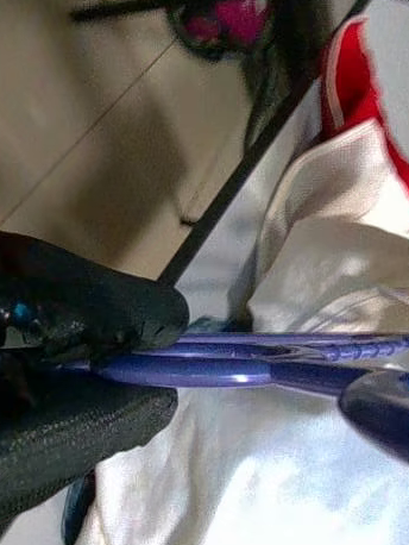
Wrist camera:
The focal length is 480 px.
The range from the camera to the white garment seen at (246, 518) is 22.6 centimeters.
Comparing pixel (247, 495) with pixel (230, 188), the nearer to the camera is pixel (247, 495).
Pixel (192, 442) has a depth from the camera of 24.2 centimeters.
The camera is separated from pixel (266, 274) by 38.7 centimeters.
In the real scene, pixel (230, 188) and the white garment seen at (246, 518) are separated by 23.1 centimeters, point to point.
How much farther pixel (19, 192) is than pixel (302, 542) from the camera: 70.4 centimeters.
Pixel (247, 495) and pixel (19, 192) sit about 84.4 centimeters from each other.
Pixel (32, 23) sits 93.5 centimeters from the camera.
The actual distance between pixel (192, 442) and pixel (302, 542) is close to 7.4 centimeters.
